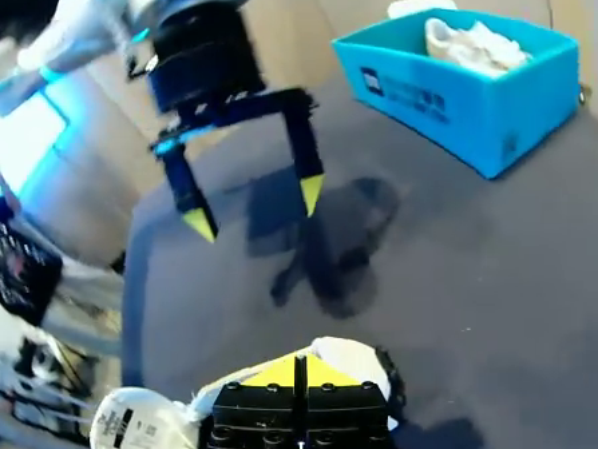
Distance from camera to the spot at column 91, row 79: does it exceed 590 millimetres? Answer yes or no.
Yes.
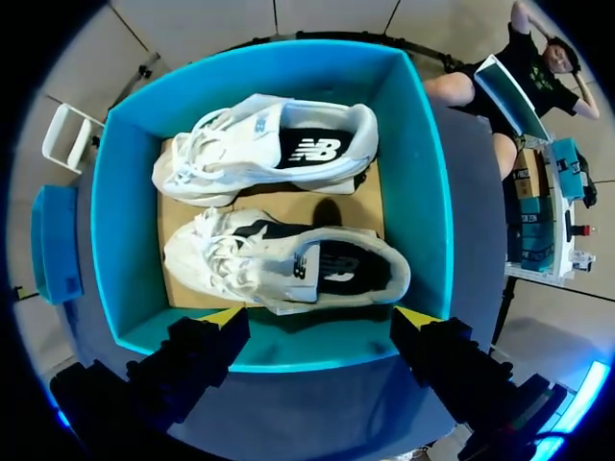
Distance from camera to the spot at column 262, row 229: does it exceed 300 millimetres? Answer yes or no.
No.
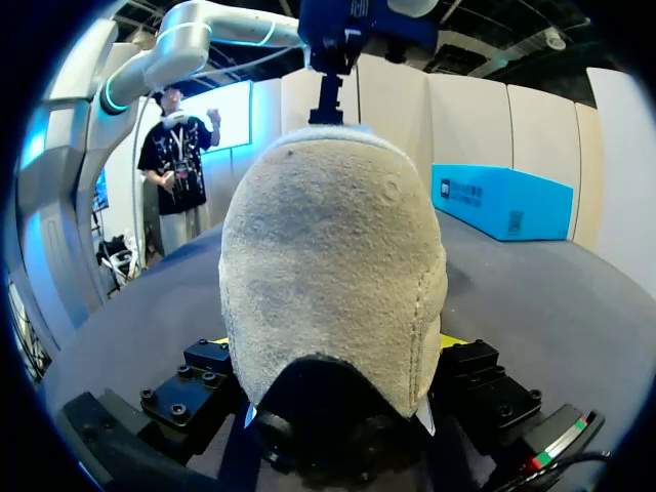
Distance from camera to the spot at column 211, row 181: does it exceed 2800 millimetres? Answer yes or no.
No.
